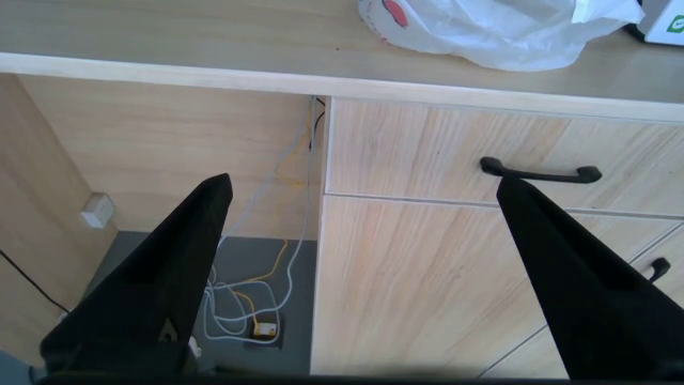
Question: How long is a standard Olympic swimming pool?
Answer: 50 metres

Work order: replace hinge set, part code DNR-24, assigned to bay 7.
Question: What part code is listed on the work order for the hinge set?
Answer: The part code listed is DNR-24.

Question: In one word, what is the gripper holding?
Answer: Nothing

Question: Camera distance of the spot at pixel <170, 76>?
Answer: ~329mm

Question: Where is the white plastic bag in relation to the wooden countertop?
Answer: The white plastic bag is on top of the wooden countertop.

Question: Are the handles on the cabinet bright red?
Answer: No, they're black.

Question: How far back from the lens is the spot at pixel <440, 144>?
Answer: ~373mm

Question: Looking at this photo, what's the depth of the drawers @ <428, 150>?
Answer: ~380mm

